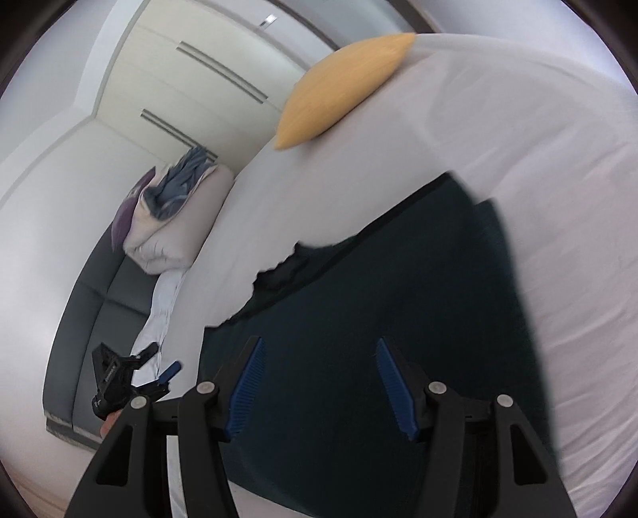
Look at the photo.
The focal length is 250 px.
What's the depth to the surface at (340,71)? Round it. Answer in a sentence. Answer: That's 38cm.
which one is more distant the surface at (509,268) or the surface at (178,277)
Answer in a sentence. Answer: The surface at (178,277) is further away.
Where along the depth axis is the surface at (197,116), counting from the camera? Round it. Answer in a sentence. Answer: I'd estimate 164cm.
